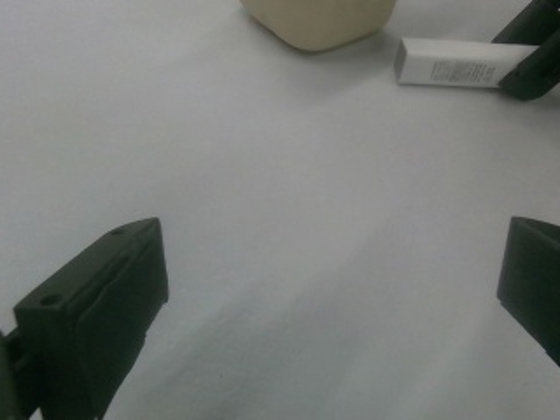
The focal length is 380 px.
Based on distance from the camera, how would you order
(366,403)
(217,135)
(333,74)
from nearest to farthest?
(366,403) → (217,135) → (333,74)

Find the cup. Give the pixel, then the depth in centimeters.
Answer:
[319,21], 20.2 centimeters

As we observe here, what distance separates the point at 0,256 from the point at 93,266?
98mm

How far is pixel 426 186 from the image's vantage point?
0.569 ft

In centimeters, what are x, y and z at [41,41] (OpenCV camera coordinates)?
(-13.6, -9.6, 22.0)

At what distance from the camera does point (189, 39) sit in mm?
231

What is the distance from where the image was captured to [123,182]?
0.165m

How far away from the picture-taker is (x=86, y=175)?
0.166 m

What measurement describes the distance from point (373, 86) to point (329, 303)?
5.30 inches

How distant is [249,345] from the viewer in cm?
12.8

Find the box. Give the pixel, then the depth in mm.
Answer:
(459,62), 203 mm

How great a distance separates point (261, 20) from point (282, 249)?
0.150 m

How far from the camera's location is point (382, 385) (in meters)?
0.123

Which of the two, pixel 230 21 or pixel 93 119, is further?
pixel 230 21

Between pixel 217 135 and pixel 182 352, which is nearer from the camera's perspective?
pixel 182 352

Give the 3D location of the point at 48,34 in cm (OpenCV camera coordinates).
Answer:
(-13.4, -10.2, 22.5)

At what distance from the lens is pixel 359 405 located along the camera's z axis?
119 millimetres

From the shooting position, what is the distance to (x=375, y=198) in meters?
0.167

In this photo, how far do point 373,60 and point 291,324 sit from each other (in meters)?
0.173
